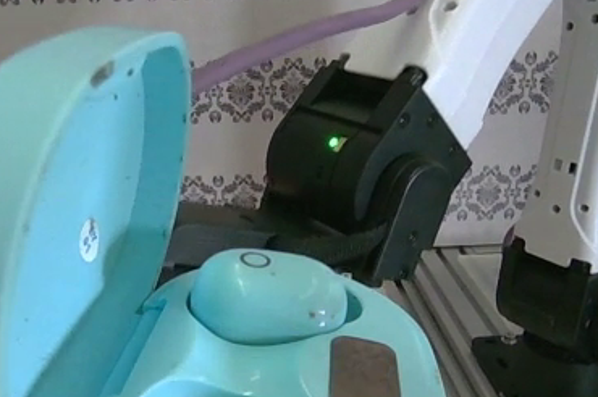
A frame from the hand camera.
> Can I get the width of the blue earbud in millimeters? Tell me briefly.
That'd be about 21 millimetres.
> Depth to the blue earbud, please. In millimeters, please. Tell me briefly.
Approximately 81 millimetres.
